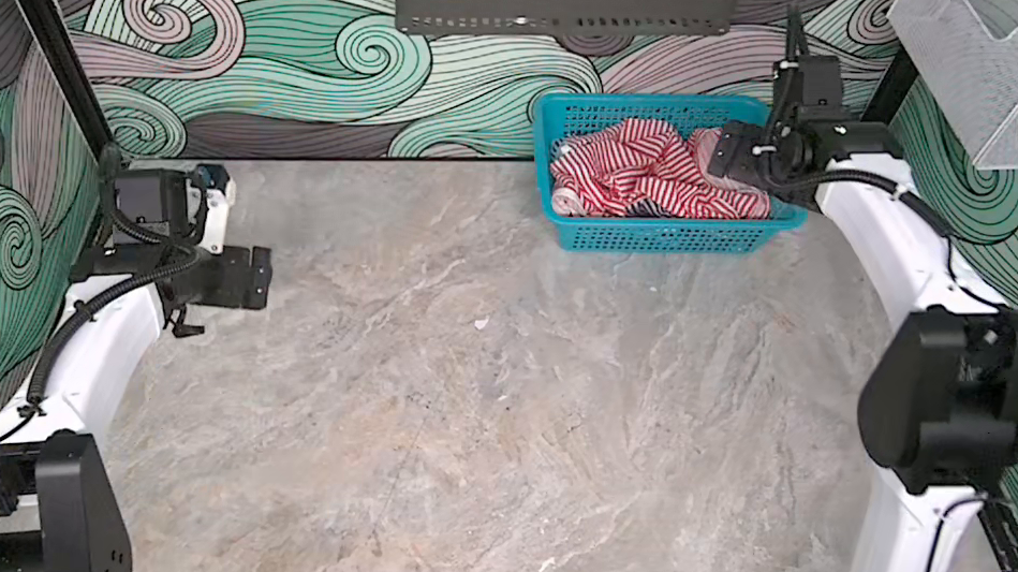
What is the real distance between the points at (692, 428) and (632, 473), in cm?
9.8
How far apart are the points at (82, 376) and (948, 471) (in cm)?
59.7
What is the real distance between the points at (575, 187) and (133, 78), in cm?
67.2
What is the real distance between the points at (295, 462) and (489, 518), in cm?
23.9
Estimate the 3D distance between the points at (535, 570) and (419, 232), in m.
0.50
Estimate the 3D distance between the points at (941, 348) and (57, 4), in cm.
108.6
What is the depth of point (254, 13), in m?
1.07
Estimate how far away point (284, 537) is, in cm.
86.3
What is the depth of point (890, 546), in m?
0.60
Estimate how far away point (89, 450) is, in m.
0.45
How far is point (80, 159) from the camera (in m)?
1.19
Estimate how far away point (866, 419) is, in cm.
58.8
